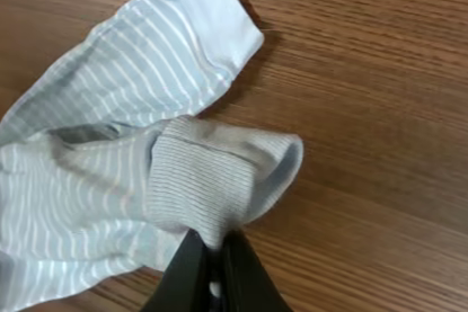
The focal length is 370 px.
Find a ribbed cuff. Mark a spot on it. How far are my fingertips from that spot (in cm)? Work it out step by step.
Where the fingertips would meet: pixel (221, 242), depth ≈ 9.5 cm
Ribbed cuff: pixel (229, 35), depth ≈ 21.2 cm
Forward = object depth − fingertip depth = 21.2 − 9.5 = 11.7 cm
Right of the fingertips ≈ 0.4 cm
Down from the fingertips ≈ -7.7 cm
Distance = √(forward² + right² + down²) = √(11.7² + 0.4² + (-7.7)²) = 14.0 cm
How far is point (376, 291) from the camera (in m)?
0.227
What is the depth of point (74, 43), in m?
0.259
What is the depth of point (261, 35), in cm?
20.8
